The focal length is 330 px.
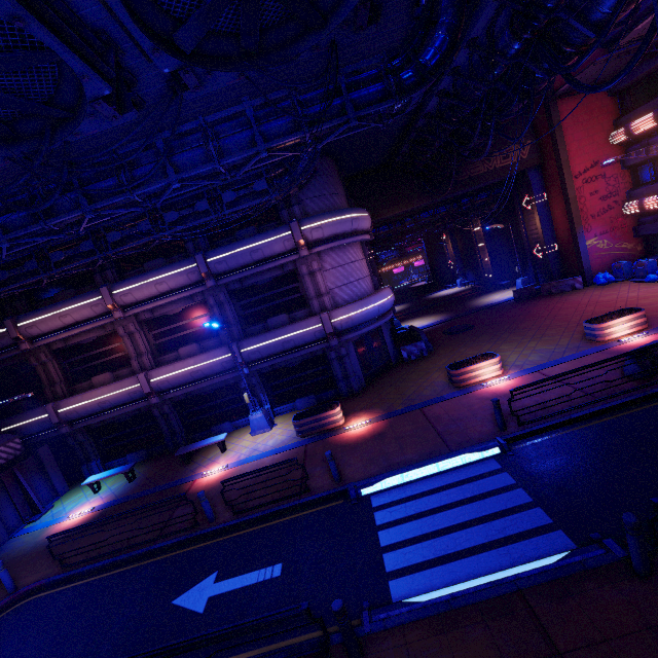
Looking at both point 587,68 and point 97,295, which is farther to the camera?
point 587,68

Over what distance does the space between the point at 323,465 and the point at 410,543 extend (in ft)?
15.3

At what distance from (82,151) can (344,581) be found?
575 inches

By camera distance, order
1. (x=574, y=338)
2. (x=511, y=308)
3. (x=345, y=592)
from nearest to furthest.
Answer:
1. (x=345, y=592)
2. (x=574, y=338)
3. (x=511, y=308)

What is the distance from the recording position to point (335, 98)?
8781mm

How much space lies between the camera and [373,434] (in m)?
12.9

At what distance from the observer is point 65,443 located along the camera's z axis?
18.5 metres

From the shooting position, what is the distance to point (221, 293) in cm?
1681

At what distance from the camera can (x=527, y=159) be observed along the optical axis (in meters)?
23.8

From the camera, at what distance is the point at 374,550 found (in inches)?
311

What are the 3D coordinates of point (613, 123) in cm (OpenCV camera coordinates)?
(1878, -1355, 2173)

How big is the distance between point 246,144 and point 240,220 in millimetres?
8453

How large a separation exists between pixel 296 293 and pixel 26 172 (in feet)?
36.7

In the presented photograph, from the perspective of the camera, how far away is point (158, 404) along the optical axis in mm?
17766

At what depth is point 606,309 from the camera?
17.7 meters

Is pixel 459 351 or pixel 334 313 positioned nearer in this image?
pixel 334 313

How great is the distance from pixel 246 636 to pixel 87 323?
52.0 ft

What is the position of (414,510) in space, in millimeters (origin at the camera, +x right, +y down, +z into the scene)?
(2271, 4800, 8703)

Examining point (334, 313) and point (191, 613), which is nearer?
point (191, 613)

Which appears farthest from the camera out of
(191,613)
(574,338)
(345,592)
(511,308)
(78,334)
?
(511,308)

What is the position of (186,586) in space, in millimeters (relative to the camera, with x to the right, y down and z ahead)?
(-3770, 6819, 8711)

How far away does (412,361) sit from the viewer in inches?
779

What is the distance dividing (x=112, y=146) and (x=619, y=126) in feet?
95.7
